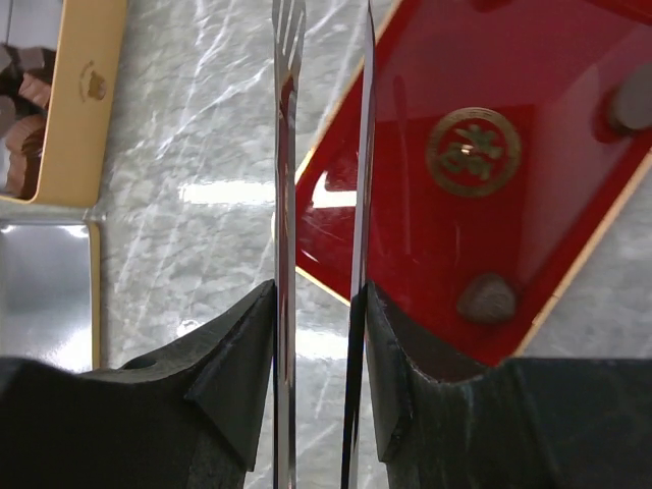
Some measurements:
1. If this photo were flipped left-to-right, on which side would the red tray at x=514, y=78 appear, right or left?
Left
2. If this photo were mirrored left to right, would the part of the red tray at x=514, y=78 end up on the left half?
Yes
